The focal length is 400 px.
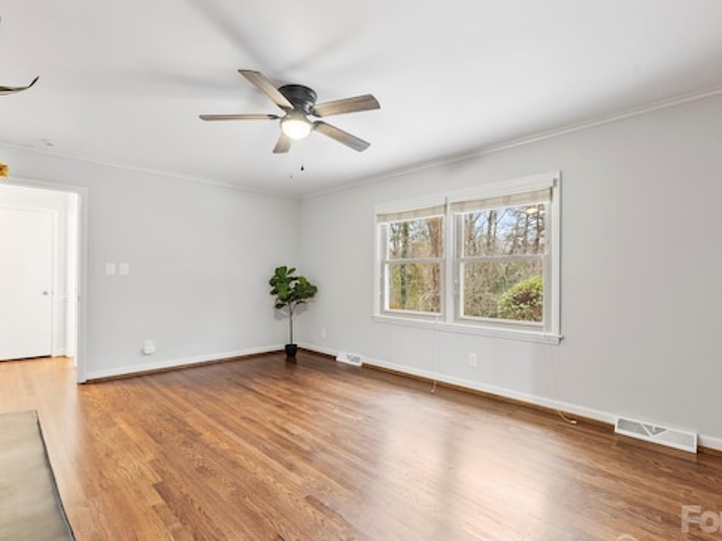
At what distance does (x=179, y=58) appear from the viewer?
2.29 meters

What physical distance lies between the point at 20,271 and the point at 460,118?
19.0 feet

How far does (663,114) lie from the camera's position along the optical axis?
9.41ft

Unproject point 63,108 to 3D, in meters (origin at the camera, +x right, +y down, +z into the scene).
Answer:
(-2.19, -1.19, 2.94)

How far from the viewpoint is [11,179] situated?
3.72 meters

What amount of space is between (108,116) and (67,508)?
2688 mm

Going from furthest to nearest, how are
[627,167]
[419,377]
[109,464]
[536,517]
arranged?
[419,377] > [627,167] > [109,464] > [536,517]

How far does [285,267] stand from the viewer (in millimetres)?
5785

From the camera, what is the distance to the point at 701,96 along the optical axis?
106 inches

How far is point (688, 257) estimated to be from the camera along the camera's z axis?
2752 mm

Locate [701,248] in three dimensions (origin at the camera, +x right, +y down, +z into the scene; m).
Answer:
(2.28, -0.15, 2.70)

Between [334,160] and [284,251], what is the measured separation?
212 cm

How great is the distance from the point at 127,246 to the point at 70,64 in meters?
2.49

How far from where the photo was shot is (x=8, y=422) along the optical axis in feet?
5.66

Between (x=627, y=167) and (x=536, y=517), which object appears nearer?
(x=536, y=517)

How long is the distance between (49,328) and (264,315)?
114 inches

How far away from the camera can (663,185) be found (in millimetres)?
2862

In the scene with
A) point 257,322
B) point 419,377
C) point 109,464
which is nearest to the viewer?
point 109,464

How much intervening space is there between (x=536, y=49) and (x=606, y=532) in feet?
7.99

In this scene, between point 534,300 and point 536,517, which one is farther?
point 534,300

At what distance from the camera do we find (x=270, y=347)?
5766 mm

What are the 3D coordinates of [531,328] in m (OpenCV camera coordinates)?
(1.53, 0.53, 3.61)

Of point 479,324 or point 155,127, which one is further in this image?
point 479,324
